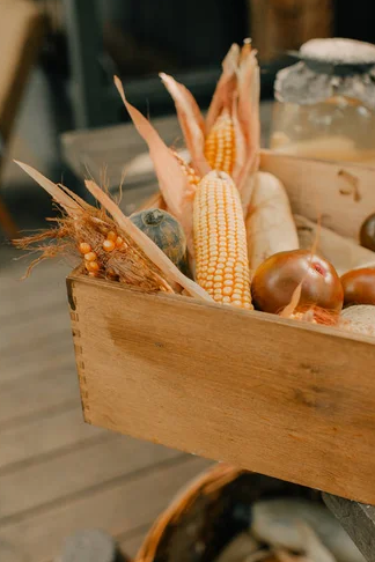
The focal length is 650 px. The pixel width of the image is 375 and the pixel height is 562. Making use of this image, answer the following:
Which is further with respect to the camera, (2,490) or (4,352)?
(4,352)

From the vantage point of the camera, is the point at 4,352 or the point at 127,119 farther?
the point at 127,119

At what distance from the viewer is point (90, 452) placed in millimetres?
1706

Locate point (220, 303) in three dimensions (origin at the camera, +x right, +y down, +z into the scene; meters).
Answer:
(0.03, 0.02, 0.63)

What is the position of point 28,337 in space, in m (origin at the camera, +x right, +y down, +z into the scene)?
(-0.53, 0.19, 2.17)

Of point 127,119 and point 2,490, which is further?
point 127,119

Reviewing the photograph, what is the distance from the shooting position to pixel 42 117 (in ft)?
10.4

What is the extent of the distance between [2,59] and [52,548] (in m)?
1.88

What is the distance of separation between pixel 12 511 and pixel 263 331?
3.83 ft

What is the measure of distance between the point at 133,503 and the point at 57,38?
201 cm

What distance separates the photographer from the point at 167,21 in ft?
11.6

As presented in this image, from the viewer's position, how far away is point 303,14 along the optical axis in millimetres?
2824

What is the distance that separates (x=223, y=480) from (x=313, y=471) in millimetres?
458

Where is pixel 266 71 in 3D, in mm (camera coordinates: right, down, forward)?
(125, -332, 1024)

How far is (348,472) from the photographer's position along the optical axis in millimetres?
638

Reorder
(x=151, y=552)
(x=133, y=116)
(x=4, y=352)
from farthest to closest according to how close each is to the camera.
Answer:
(x=4, y=352) → (x=151, y=552) → (x=133, y=116)

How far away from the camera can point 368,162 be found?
39.5 inches

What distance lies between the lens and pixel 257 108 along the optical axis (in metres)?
0.95

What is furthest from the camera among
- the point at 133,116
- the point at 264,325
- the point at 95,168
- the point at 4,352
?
the point at 4,352

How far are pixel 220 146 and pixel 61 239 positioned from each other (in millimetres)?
349

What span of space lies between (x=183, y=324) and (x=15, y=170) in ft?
10.1

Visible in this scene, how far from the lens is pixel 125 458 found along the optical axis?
169 cm

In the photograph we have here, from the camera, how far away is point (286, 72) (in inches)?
40.1
